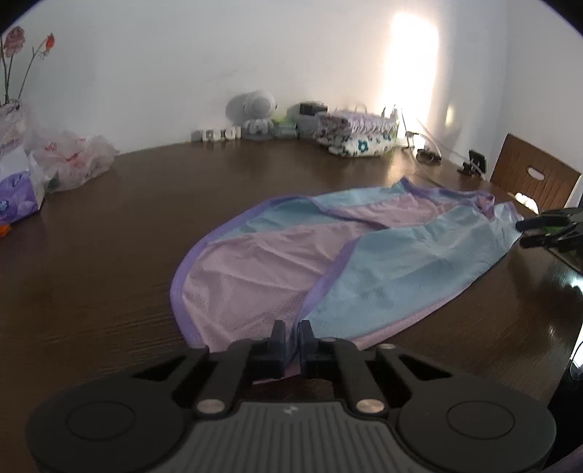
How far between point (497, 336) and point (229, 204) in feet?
1.07

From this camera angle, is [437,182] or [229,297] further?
[437,182]

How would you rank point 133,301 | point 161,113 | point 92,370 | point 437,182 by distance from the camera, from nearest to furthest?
point 92,370 → point 133,301 → point 437,182 → point 161,113

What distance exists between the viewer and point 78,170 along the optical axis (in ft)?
1.24

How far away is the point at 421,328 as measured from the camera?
0.19 m

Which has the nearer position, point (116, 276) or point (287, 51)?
point (116, 276)

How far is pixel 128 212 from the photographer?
30.5cm

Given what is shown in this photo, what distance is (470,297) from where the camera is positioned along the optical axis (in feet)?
0.71

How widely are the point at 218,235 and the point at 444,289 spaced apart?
0.22m

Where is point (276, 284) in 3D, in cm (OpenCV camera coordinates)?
(-1.1, 1.8, 21.0)

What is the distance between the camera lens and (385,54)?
64.2cm

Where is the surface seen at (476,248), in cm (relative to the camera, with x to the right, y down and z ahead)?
(22.1, -1.6, 26.7)

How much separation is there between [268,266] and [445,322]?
0.16m

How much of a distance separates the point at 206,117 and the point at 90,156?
0.32 metres

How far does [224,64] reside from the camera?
0.54 meters

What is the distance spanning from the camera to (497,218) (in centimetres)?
32.9

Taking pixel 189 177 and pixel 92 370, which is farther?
pixel 189 177

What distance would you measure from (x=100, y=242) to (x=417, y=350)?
326 mm

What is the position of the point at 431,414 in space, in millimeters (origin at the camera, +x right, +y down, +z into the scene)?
(34, 37, 51)

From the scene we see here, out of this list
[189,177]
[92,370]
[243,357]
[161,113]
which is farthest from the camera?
[161,113]

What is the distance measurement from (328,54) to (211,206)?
0.63m

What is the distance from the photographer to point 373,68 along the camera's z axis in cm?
66.8

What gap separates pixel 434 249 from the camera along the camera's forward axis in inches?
10.01
